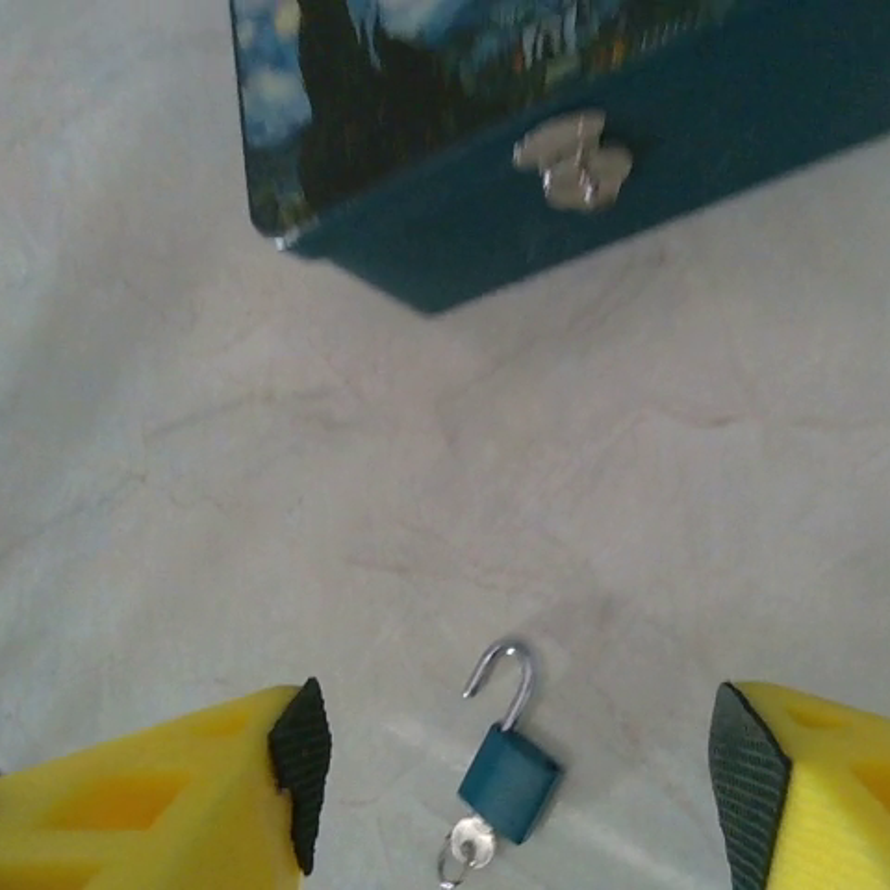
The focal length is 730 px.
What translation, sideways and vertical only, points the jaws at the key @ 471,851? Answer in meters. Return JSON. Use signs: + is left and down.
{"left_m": 0.011, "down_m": 0.135}
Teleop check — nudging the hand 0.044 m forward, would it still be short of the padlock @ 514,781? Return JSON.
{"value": true}
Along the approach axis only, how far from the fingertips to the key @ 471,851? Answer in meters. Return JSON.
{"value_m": 0.076}
